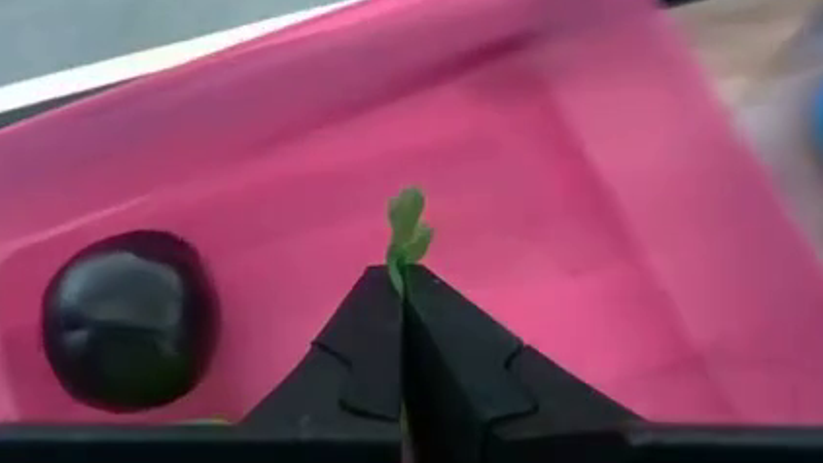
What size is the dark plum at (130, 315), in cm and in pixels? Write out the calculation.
Real size ≈ 5.2 cm
Endpoints: (130, 232), (130, 409)
Size in pixels = 409 - 232 = 177 px
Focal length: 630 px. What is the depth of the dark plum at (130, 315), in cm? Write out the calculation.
Depth = focal length * real size / size in pixels = 630 * 5.2 / 177 = 18.5 cm
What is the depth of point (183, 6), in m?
1.249
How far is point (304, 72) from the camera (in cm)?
21.7
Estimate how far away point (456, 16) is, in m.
0.220
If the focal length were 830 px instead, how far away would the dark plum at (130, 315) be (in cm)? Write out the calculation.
Depth = focal length * real size / size in pixels = 830 * 5.2 / 177 = 24.4 cm
